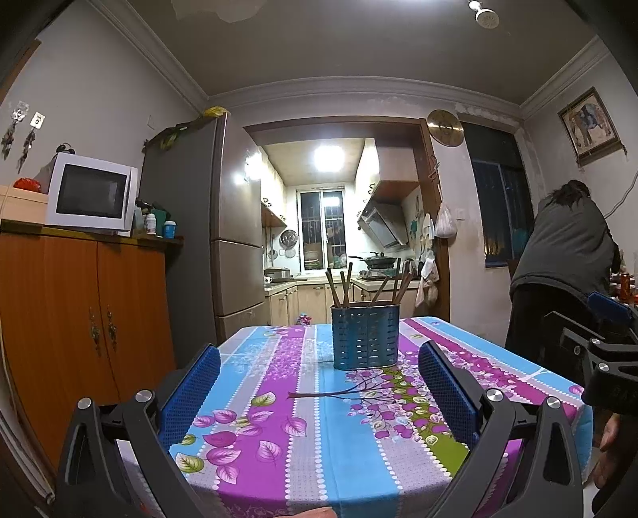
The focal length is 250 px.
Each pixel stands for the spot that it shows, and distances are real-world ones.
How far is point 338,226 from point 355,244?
1.433 feet

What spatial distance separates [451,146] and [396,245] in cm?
133.5

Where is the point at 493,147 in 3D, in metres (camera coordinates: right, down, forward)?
(1.680, -1.108, 1.767)

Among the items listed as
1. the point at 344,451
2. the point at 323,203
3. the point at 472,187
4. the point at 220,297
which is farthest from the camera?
the point at 323,203

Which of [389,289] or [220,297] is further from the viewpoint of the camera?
[389,289]

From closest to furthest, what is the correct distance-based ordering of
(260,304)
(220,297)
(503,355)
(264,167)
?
(503,355) < (220,297) < (260,304) < (264,167)

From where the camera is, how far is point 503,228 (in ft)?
5.622

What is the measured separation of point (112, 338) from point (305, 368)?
0.695 m

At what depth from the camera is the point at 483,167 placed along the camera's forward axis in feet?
5.722

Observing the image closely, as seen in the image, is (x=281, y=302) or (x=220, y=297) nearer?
(x=220, y=297)

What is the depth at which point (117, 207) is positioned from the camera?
0.624 meters

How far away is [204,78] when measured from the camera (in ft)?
4.825

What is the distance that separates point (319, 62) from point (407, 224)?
181.6 centimetres

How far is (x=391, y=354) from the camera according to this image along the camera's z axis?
19.52 inches

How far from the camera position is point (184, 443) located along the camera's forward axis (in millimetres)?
227

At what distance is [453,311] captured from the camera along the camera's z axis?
1.607 metres

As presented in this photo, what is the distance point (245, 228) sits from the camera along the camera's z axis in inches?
52.46

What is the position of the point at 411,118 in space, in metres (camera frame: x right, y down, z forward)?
(0.765, -1.175, 1.699)

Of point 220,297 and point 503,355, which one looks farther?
point 220,297

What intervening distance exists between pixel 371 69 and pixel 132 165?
1909mm

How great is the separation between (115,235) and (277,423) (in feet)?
2.751

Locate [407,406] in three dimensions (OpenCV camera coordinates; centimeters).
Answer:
(14.1, 23.3, 32.2)

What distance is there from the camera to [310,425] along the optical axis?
29.8cm
